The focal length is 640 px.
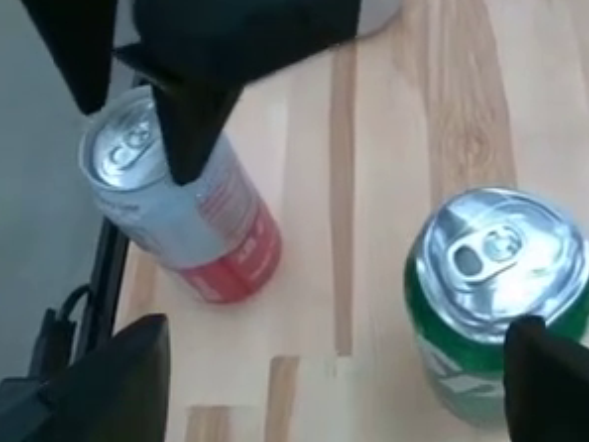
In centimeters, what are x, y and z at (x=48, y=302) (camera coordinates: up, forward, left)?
(-17.1, 134.1, 51.8)

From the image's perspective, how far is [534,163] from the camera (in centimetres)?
36.0

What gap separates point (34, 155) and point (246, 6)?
1.538m

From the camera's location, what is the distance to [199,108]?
23.0cm

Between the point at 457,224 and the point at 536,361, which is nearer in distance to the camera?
the point at 536,361

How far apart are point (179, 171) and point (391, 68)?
20.9 cm

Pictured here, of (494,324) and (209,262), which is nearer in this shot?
(494,324)

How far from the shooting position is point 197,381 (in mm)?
347

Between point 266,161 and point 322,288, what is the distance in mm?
98

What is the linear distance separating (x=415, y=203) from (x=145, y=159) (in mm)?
164

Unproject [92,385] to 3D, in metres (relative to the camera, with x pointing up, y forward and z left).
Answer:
(-0.020, 0.076, 0.024)

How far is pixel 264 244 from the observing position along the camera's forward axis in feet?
1.109

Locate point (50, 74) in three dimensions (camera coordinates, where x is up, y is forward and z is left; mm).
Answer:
(391, 1710, 651)

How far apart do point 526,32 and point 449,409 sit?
24.1 centimetres

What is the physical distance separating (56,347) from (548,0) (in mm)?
363

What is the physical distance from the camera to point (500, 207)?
0.211 m

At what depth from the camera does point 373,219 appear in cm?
36.9

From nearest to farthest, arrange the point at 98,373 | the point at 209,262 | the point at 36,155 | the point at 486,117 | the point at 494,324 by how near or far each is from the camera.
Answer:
the point at 98,373 → the point at 494,324 → the point at 209,262 → the point at 486,117 → the point at 36,155

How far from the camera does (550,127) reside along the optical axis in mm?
368

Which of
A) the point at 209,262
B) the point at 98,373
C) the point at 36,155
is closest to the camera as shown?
the point at 98,373

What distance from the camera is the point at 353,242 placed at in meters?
0.365

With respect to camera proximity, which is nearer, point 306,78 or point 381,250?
point 381,250

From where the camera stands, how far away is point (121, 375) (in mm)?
79
